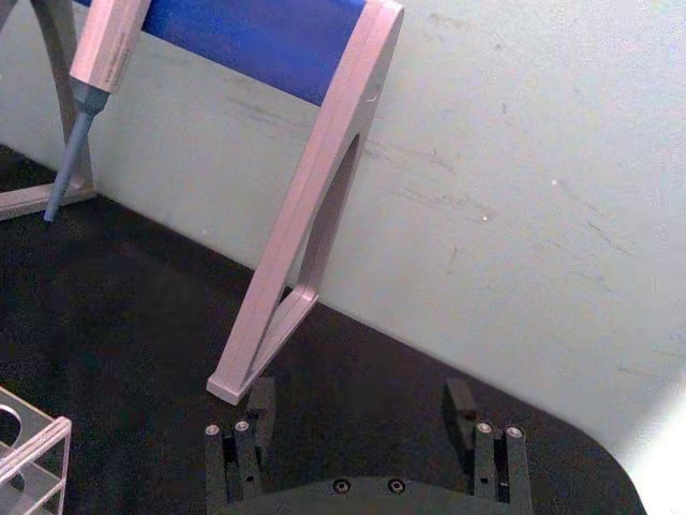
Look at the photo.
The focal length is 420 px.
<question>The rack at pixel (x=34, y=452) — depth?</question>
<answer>156 mm</answer>
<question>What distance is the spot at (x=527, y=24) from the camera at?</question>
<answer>323 mm</answer>
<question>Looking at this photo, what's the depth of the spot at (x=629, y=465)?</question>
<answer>419 mm</answer>
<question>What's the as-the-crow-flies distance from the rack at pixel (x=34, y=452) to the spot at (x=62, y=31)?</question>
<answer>355 mm</answer>
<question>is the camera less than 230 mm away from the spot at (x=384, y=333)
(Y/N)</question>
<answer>N</answer>
